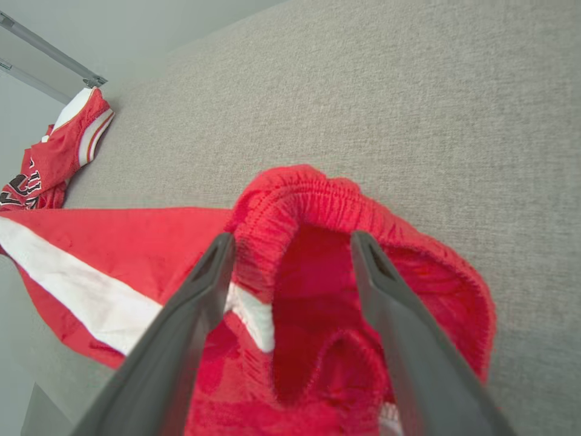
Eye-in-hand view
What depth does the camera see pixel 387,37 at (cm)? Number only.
20.0

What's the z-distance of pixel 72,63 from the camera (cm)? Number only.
85.7

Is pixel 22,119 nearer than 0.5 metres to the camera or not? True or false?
False.

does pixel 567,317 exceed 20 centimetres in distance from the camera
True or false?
False.

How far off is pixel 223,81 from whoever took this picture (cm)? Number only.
28.2

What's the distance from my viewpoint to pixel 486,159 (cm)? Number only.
14.4

